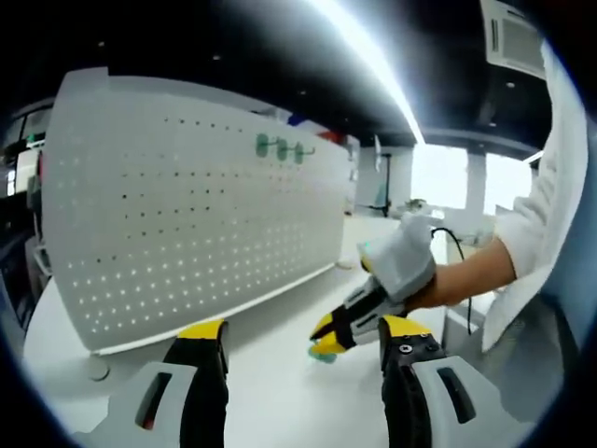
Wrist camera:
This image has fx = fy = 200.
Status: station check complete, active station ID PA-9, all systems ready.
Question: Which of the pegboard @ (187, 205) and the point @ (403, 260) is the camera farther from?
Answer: pegboard

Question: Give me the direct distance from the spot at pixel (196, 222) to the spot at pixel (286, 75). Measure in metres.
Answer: 3.023

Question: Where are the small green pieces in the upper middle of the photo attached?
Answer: On the white perforated board

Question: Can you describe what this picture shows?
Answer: A wide-angle view of an indoor workspace shows black, white and yellow gripper fingers over a white table, with a perforated white board on the left and a person's arm reaching in from the right with a yellow-tipped device.

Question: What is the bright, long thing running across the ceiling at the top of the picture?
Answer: It is a long strip light.

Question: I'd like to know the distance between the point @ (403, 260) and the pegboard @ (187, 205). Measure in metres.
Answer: 0.278

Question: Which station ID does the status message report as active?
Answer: The active station ID is PA-9.

